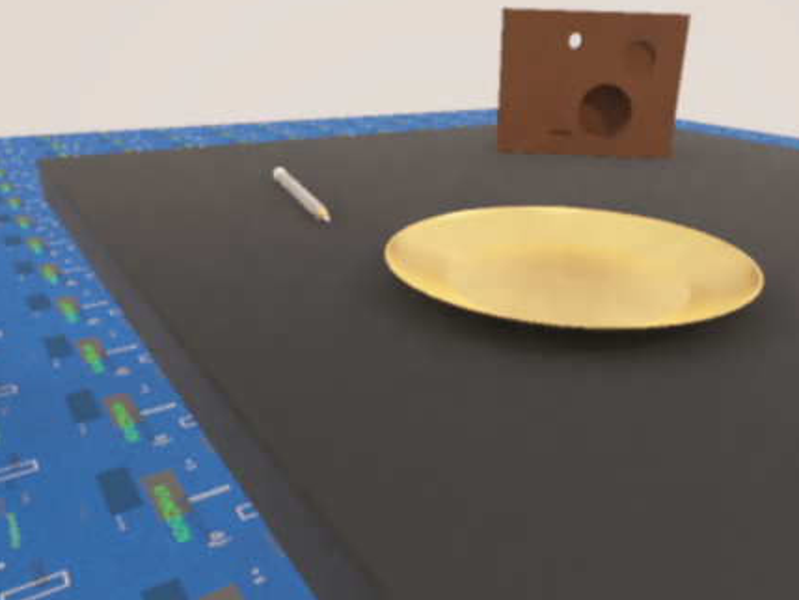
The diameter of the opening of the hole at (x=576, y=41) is 10 mm.
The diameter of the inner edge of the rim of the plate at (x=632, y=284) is 146 mm.
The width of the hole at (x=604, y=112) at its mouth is 42 mm.
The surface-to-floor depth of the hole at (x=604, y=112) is 18 mm.
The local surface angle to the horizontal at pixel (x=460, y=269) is 1°.
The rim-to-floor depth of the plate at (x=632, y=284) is 11 mm.
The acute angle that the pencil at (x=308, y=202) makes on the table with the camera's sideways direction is 70°.
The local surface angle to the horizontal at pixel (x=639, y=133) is 90°.
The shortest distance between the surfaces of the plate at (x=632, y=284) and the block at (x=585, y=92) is 222 mm.
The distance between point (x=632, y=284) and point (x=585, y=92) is 304 mm.
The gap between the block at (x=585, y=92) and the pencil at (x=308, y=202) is 186 mm.
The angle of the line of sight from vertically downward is 68°.
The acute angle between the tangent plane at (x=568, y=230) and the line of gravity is 69°.
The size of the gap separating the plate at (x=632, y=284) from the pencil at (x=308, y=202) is 57 mm.
